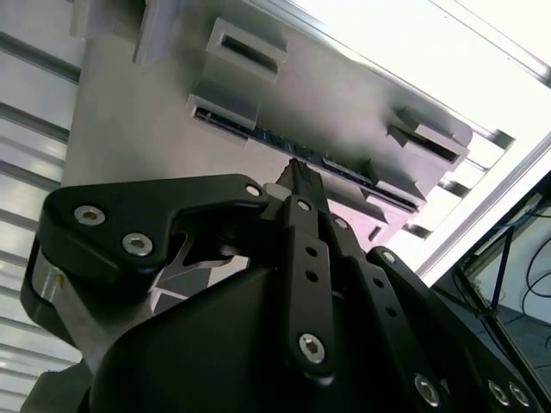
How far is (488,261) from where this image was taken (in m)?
1.166

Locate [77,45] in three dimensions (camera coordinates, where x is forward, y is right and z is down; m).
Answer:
(0.178, -0.104, -0.084)

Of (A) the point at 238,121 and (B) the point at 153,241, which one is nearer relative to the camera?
(B) the point at 153,241

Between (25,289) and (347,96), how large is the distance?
0.168m

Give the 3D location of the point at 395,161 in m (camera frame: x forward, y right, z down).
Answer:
(0.210, 0.075, -0.026)

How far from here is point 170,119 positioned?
0.639ft

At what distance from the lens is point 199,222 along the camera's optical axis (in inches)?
4.06

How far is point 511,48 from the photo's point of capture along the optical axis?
7.12 inches

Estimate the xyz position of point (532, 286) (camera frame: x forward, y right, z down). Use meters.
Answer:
(1.268, 0.971, 0.313)

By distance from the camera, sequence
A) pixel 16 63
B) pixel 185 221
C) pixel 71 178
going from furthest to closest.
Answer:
pixel 71 178 > pixel 16 63 > pixel 185 221

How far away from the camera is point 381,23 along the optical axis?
17.3 centimetres

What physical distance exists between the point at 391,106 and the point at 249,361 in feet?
0.554

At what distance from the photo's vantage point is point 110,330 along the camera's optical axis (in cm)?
6.9

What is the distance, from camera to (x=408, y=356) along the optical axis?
2.90 inches

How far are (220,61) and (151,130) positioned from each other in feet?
0.190

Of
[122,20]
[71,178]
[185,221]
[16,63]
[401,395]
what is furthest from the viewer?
[71,178]

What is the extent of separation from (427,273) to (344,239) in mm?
181

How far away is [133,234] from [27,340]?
321 millimetres

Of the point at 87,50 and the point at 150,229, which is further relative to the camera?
the point at 87,50

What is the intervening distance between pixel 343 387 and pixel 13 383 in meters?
0.416

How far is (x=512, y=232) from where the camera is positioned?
1.047 metres

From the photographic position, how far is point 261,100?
18.9cm

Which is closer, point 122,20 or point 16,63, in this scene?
point 122,20
